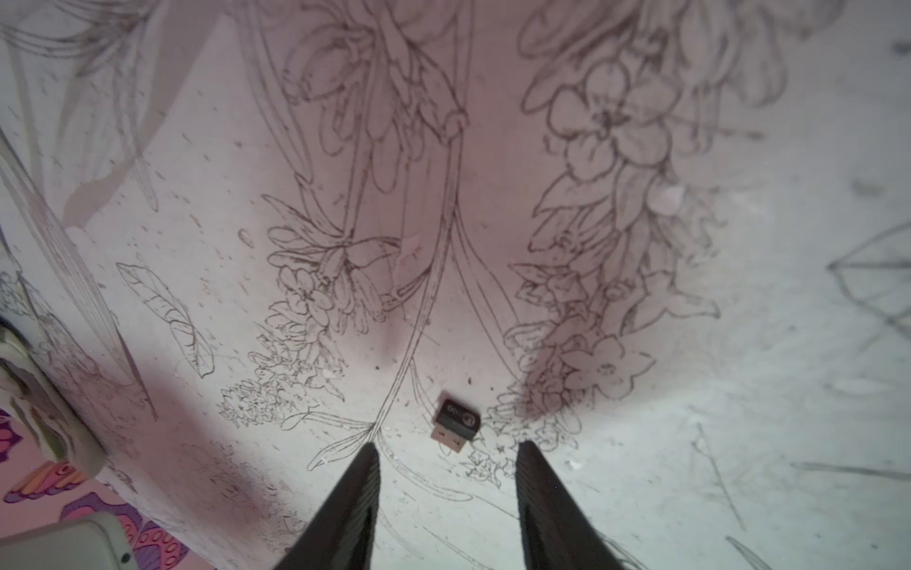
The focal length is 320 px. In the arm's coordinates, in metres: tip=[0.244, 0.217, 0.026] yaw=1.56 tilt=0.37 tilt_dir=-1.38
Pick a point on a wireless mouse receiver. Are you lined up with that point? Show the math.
Wireless mouse receiver: at (455, 426)
Going straight down, the gripper lands at: (471, 404)
Error right in the picture ≈ -0.004 m
Error up in the picture ≈ -0.009 m
Picture right, in the arm's axes = (cos(yaw), sin(yaw)) = (cos(1.56), sin(1.56)) = (0.011, 1.000)
Picture up, in the arm's axes = (-sin(yaw), cos(yaw)) = (-1.000, 0.011)
Move = error right · picture right + error up · picture up = -0.004 · (0.011, 1.000) + (-0.009) · (-1.000, 0.011) = (0.009, -0.004) m
Goal = tip + move = (0.244, 0.217) + (0.009, -0.004) = (0.253, 0.213) m
Length of the move = √(0.009² + (-0.004)²) = 0.010 m
Lined up (within 0.02 m)? 0.010 < 0.02, so yes
